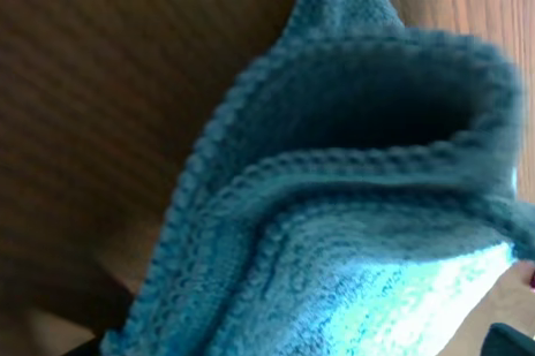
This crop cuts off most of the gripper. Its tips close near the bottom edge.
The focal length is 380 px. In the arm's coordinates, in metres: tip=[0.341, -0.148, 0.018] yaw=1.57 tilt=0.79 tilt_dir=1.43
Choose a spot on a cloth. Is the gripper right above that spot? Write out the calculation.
Cloth: pixel (347, 229)
Spot straight below the gripper: (307, 340)
Offset right in the picture ≈ 0.003 m
Offset up in the picture ≈ 0.037 m
Picture right, in the arm's axes = (cos(yaw), sin(yaw)) = (cos(1.57), sin(1.57)) = (0.001, 1.000)
Picture up, in the arm's axes = (-sin(yaw), cos(yaw)) = (-1.000, 0.001)
Move = offset right × picture right + offset up × picture up = 0.003 × (0.001, 1.000) + 0.037 × (-1.000, 0.001) = (-0.037, 0.003) m
Goal = tip + move = (0.341, -0.148) + (-0.037, 0.003) = (0.304, -0.145) m
Length of the move = √((-0.037)² + 0.003²) = 0.037 m
Lined up (within 0.02 m)? 0.037 ≥ 0.02, so no
